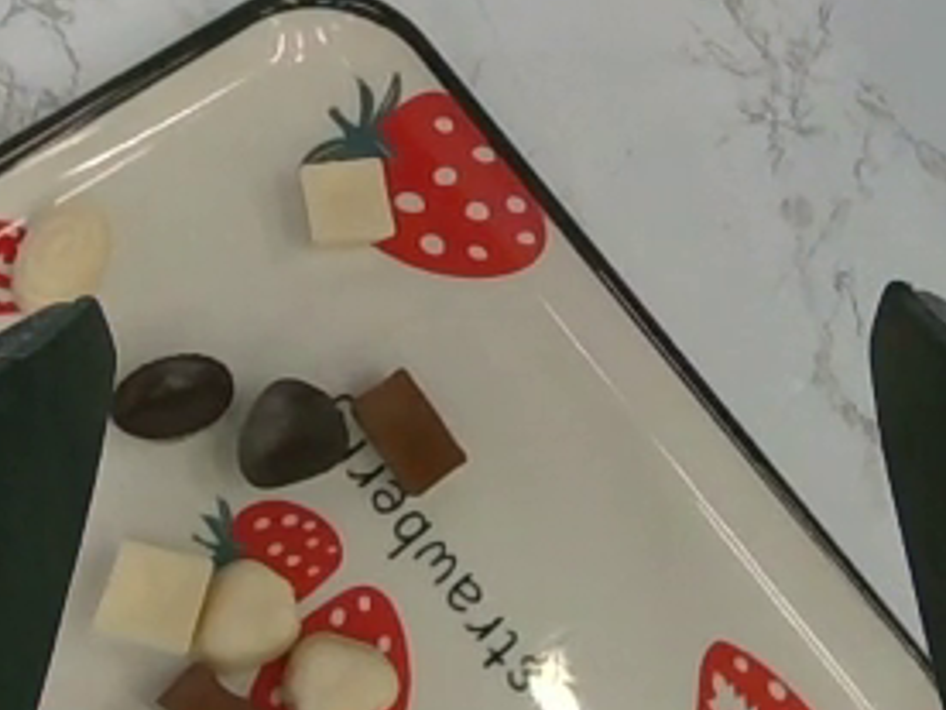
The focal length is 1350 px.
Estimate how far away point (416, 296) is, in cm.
44.7
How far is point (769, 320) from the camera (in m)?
0.480
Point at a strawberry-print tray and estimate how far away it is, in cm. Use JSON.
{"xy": [666, 708], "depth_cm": 41.7}
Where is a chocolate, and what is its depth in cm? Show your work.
Pixel: (399, 423)
Endpoints: (376, 388), (440, 477)
Apparent span = sqrt((440 - 376)^2 + (477 - 388)^2) = 110 px
Real span: about 3.4 cm
Depth = focal length * real span / apparent span = 1350 * 3.4 / 110 = 41.7 cm
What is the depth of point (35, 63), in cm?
45.0
